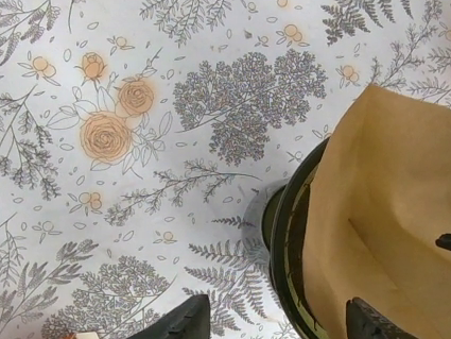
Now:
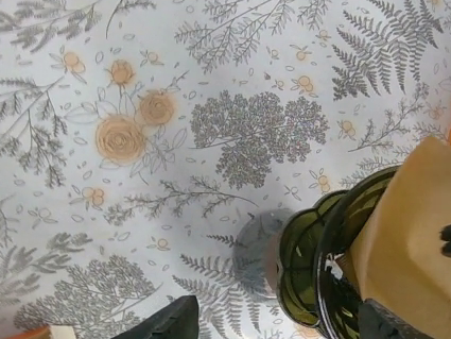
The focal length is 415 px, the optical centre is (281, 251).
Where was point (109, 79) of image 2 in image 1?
[82, 76]
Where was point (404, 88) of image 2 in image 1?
[411, 12]
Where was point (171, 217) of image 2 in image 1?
[172, 207]
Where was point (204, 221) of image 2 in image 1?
[206, 206]
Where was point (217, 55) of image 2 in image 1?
[188, 24]
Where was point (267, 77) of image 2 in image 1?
[248, 35]
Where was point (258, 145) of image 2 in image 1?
[250, 113]
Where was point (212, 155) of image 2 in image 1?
[203, 135]
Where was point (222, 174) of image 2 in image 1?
[217, 153]
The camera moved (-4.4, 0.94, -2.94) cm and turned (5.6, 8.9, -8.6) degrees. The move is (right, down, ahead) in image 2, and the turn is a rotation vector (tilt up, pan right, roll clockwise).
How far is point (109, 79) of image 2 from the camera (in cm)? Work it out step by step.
Match in image 1: (82, 76)
Lens distortion: small
With the camera's turn undone = (82, 76) rotated by (-5.6, -8.9, 8.6) degrees = (34, 76)
Parallax in x = 34 - 109 = -75 px
Pixels from centre = 34 - 281 = -247 px
Depth = (focal length * move right - pixels from centre * move ahead) / parallax = (415 * (-4.4) - (-247) * (-2.94)) / (-75) = (-1826 - 726.18) / (-75) = -2552.18 / (-75) = 34.0 cm
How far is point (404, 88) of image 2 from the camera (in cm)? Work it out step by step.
Match in image 1: (411, 12)
Lens distortion: small
With the camera's turn undone = (411, 12) rotated by (-5.6, -8.9, 8.6) degrees = (367, 87)
Parallax in x = 367 - 404 = -37 px
Pixels from centre = 367 - 281 = 86 px
Depth = (focal length * move right - pixels from centre * move ahead) / parallax = (415 * (-4.4) - 86 * (-2.94)) / (-37) = (-1826 - (-252.84)) / (-37) = -1573.16 / (-37) = 42.5 cm
